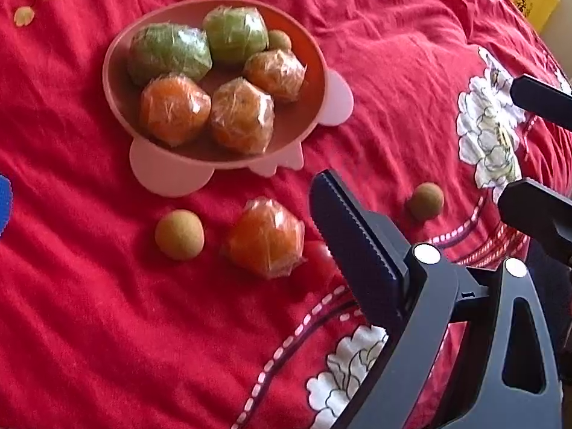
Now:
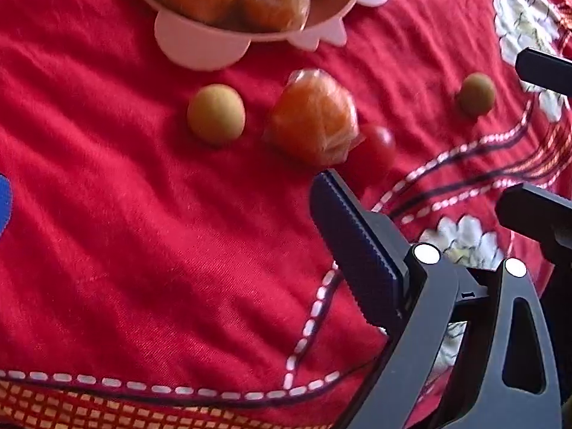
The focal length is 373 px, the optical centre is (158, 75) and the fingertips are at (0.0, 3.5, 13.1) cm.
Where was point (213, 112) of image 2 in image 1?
[177, 236]
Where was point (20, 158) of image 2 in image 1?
[13, 267]
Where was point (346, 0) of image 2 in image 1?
[308, 123]
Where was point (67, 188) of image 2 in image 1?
[54, 295]
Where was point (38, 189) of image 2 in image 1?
[29, 294]
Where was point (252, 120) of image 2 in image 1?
[212, 237]
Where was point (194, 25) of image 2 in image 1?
[165, 152]
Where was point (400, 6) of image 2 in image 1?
[361, 119]
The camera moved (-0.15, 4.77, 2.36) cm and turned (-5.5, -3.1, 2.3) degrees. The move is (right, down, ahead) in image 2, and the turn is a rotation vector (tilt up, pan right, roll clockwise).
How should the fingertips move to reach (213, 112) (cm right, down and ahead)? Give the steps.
Same point in image 1: (177, 236)
Lens distortion: too large to triangulate
Estimated depth: about 15.8 cm
Right of the camera = (x - centre x) * depth / focal length = (213 - 158) * 15.8 / 373 = 2.3 cm
Down from the camera = (y - centre y) * depth / focal length = (112 - 75) * 15.8 / 373 = 1.6 cm
From the fingertips = (right, down, depth) - fingertips = (2.3, 1.6, 15.8) - (0.0, 3.5, 13.1) = (2.3, -1.9, 2.7) cm
Between the fingers? no
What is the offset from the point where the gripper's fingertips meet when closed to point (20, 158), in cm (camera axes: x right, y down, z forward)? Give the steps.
Same point in image 1: (13, 267)
Lens distortion: too large to triangulate
Estimated depth: about 14.8 cm
Right of the camera: about -5.8 cm
Down from the camera: about 3.5 cm
From the fingertips = (right, down, depth) - fingertips = (-5.8, 3.5, 14.8) - (0.0, 3.5, 13.1) = (-5.8, 0.0, 1.7) cm
Between the fingers? no
